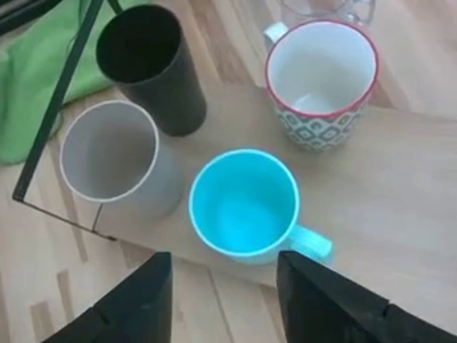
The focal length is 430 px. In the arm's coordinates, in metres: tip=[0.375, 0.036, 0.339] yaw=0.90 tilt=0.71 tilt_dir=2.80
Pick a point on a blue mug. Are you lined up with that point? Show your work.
Blue mug: at (245, 194)
Spot straight below the gripper: (286, 312)
Error right in the image ~ -0.030 m
Error up in the image ~ 0.107 m
Image right, in the arm's axes = (cos(yaw), sin(yaw)) = (cos(0.90), sin(0.90)) = (0.622, 0.783)
Image up, in the arm's axes = (-sin(yaw), cos(yaw)) = (-0.783, 0.622)
Move = error right * image right + error up * image up = -0.030 * (0.622, 0.783) + 0.107 * (-0.783, 0.622) = (-0.102, 0.043) m
New position = tip + move = (0.375, 0.036) + (-0.102, 0.043) = (0.273, 0.079) m
Distance to move = sqrt((-0.102)**2 + 0.043**2) = 0.111 m
Lined up (within 0.02 m)? 0.111 >= 0.02, so no
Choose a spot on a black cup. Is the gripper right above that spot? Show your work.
Black cup: at (145, 61)
Spot straight below the gripper: (286, 312)
Error right in the image ~ -0.112 m
Error up in the image ~ 0.226 m
Image right, in the arm's axes = (cos(yaw), sin(yaw)) = (cos(0.90), sin(0.90)) = (0.622, 0.783)
Image up, in the arm's axes = (-sin(yaw), cos(yaw)) = (-0.783, 0.622)
Move = error right * image right + error up * image up = -0.112 * (0.622, 0.783) + 0.226 * (-0.783, 0.622) = (-0.247, 0.053) m
New position = tip + move = (0.375, 0.036) + (-0.247, 0.053) = (0.128, 0.089) m
Distance to move = sqrt((-0.247)**2 + 0.053**2) = 0.253 m
Lined up (within 0.02 m)? 0.253 >= 0.02, so no
